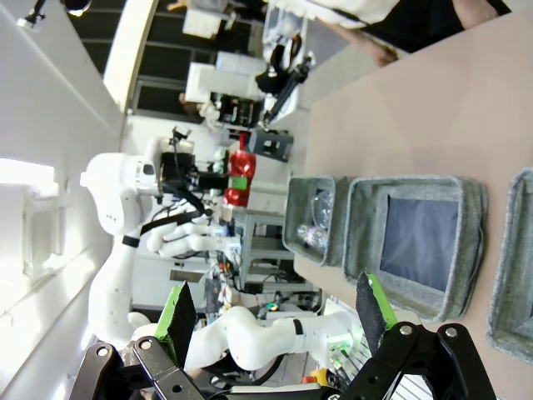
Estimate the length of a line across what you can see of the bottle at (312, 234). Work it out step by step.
Physical size ≈ 5.7 cm
Endpoints: (308, 244), (317, 226)
Apparent size = √((317 − 308)² + (244 − 226)²) = 20 px
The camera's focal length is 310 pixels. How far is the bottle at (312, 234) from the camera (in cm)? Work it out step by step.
Depth = focal length × physical size ÷ apparent size = 310 × 5.7 ÷ 20 = 88.3 cm
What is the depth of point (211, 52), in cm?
546.4
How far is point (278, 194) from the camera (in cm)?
306.6
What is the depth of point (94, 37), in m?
4.625
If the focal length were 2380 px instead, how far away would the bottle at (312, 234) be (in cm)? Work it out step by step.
Depth = focal length × physical size ÷ apparent size = 2380 × 5.7 ÷ 20 = 678.3 cm
